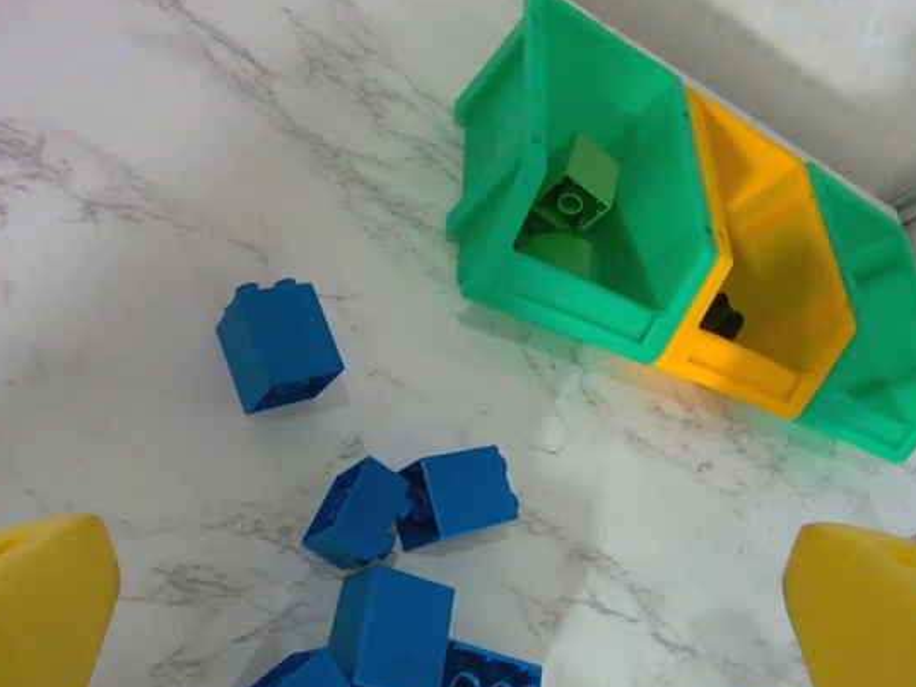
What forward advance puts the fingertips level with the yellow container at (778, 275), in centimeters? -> 34.7
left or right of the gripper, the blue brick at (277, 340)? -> left
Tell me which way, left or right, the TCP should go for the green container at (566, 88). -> right
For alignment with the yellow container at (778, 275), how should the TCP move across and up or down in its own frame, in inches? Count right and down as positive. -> (8.5, 4.2)
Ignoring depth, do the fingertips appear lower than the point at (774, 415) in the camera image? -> yes
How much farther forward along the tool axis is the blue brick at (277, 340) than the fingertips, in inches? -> 5.8
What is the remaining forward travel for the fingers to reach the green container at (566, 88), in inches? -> 14.2
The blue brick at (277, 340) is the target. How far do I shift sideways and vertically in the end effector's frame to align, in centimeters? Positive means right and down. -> (-6.5, 4.7)
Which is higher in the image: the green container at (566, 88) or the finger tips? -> the green container at (566, 88)
